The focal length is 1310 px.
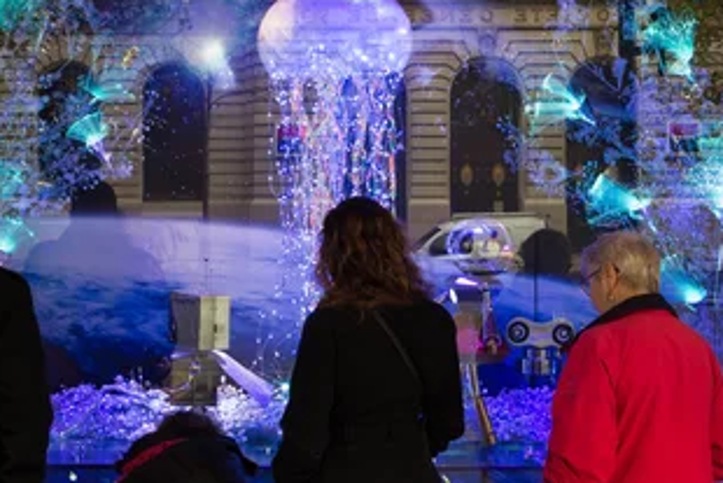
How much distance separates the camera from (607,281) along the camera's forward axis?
3.68 metres

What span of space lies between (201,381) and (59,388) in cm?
59

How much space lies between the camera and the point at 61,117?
18.2 ft

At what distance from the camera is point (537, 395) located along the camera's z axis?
17.7ft

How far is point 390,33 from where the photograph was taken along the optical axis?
18.1ft

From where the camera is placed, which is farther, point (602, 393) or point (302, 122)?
point (302, 122)

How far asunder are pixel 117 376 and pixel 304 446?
86.5 inches

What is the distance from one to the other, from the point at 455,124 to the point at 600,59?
0.68 metres

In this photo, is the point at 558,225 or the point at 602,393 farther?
the point at 558,225

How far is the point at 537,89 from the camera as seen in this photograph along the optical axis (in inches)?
217

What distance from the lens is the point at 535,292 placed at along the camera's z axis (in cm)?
542

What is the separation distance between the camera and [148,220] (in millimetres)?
5492

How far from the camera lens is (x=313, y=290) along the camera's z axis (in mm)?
5477

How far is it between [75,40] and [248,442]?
6.06ft

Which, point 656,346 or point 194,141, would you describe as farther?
point 194,141

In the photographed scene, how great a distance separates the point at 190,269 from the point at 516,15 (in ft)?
5.71

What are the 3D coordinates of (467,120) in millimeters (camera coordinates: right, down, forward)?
(444, -508, 5487)

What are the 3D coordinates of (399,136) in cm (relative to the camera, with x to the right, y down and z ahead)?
(16, -44, 551)

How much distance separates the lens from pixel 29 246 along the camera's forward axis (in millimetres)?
5501

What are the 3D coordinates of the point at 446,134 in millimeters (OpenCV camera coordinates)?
(356, -448, 5474)

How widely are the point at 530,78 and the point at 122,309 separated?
1964mm
